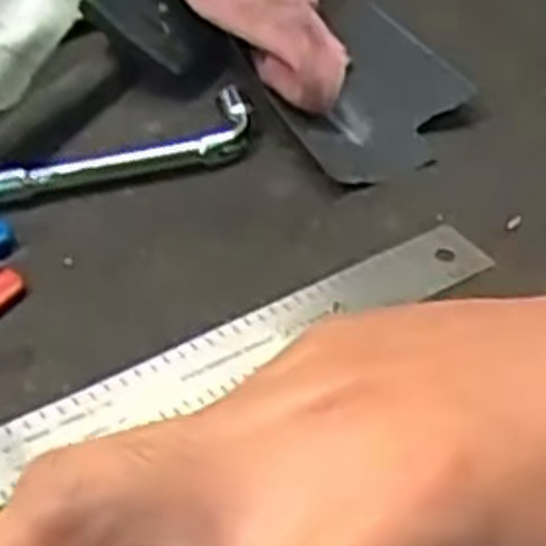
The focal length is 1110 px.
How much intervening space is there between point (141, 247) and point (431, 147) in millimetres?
125

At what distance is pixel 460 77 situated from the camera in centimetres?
46.5

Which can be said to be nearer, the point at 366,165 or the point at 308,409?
the point at 308,409

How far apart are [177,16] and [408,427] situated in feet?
1.032

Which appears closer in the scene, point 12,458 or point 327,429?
point 327,429

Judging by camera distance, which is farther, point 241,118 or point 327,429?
point 241,118

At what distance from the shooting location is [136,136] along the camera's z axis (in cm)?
46.9

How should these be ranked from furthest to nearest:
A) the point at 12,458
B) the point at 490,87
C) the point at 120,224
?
the point at 490,87
the point at 120,224
the point at 12,458

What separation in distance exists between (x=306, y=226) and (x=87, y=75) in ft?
0.363

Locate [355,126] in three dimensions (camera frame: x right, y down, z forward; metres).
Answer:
(0.034, -0.060, 0.459)

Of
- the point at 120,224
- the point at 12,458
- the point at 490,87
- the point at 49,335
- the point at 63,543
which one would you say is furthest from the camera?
the point at 490,87

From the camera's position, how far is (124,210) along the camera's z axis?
423 mm

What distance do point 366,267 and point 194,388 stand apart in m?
0.081

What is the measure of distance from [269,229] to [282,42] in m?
0.081

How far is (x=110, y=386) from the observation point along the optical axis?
1.166 ft

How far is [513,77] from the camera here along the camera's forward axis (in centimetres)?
48.0

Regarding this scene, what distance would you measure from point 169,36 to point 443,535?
332 mm

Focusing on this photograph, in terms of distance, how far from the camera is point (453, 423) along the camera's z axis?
199mm

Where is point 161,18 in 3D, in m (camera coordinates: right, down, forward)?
(-0.046, -0.106, 0.477)

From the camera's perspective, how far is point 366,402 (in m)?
0.204

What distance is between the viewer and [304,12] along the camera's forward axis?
1.572 ft

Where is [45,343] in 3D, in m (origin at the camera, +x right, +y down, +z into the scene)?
(-0.074, 0.023, 0.371)

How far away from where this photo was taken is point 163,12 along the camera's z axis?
1.568ft
